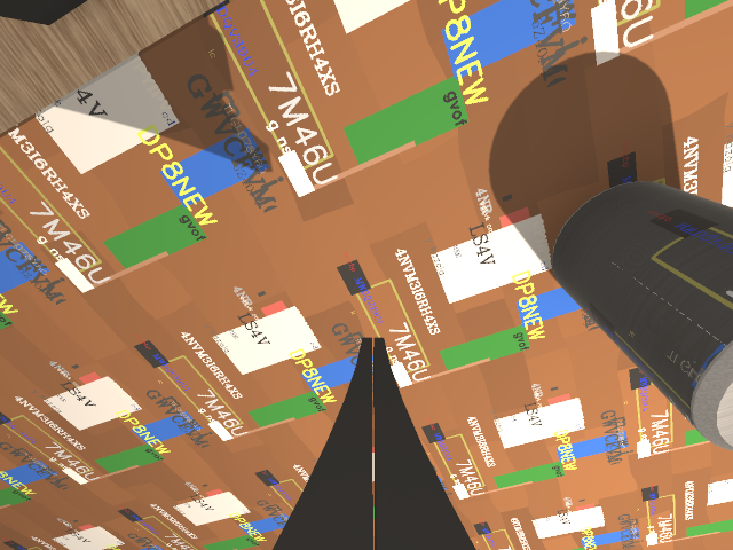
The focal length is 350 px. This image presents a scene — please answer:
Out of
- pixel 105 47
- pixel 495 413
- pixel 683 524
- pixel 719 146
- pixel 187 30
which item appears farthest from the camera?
pixel 105 47

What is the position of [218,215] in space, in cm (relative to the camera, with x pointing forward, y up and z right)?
(19.7, 3.3, -8.3)

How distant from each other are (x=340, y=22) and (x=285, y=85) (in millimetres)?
36

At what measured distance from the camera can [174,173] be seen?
18.6 centimetres

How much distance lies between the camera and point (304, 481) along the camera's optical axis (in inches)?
12.42

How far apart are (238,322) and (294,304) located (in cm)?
4.1

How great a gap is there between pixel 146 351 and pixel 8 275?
0.294 feet

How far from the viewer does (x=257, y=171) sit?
185 millimetres

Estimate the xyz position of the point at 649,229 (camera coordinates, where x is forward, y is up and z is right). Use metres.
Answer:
(0.147, 0.019, 0.119)

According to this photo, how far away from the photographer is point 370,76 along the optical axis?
16.4 cm

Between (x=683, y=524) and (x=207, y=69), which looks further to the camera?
(x=683, y=524)

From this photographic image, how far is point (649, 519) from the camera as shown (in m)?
0.340

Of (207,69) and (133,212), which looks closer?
(207,69)

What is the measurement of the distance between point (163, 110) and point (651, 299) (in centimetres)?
22.9

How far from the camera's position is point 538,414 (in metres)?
0.271

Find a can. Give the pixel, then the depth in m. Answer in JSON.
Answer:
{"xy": [660, 291], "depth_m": 0.130}

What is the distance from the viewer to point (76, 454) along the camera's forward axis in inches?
11.78

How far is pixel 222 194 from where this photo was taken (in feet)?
0.627
